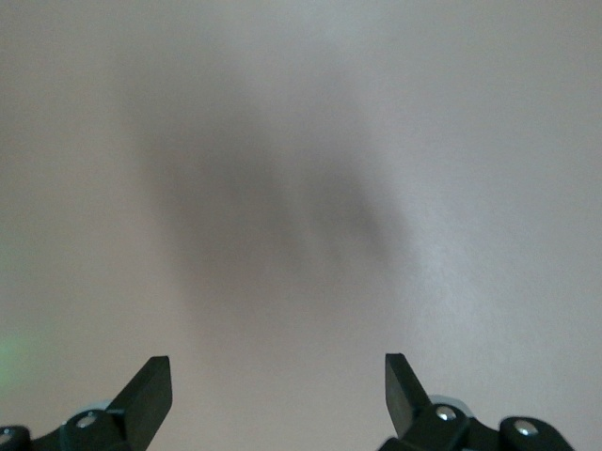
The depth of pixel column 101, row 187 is 45.9 cm.
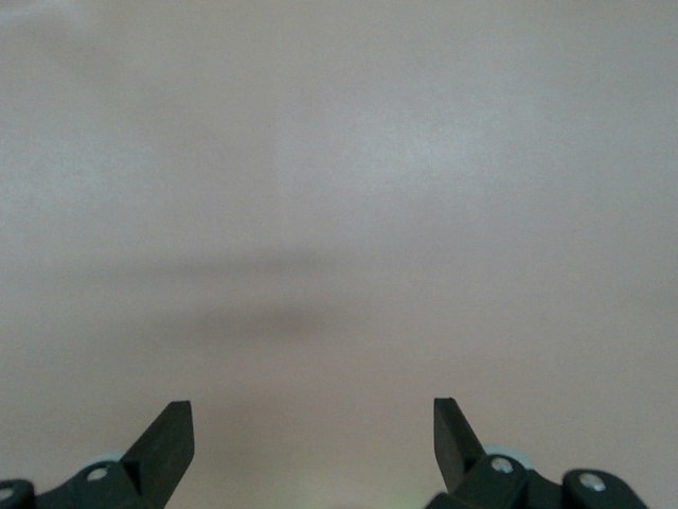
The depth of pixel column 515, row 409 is 66.5 cm.
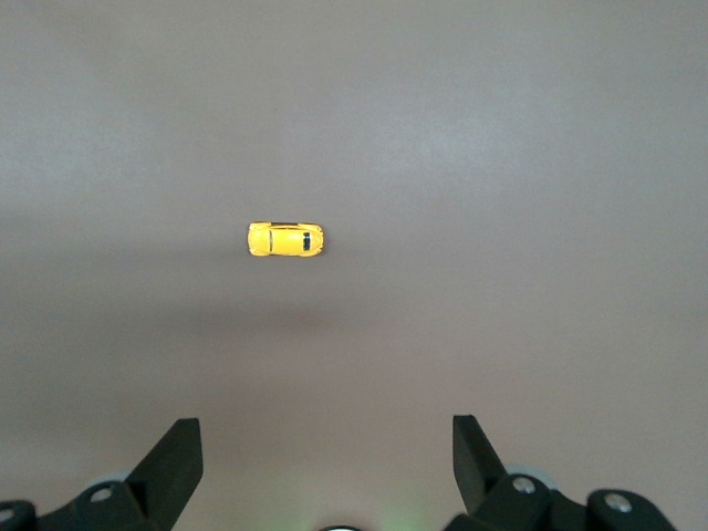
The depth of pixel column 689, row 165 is 57.7 cm.
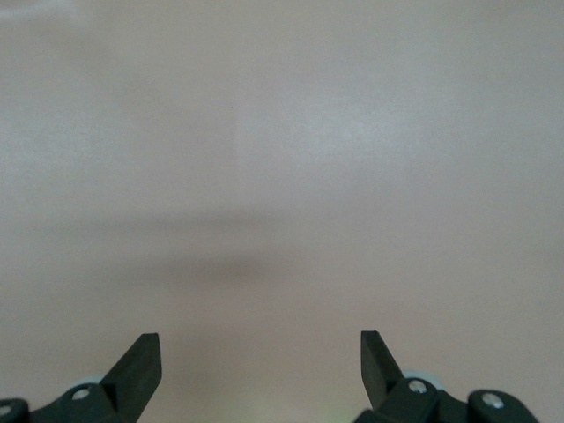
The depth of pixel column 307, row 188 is 62.7 cm.
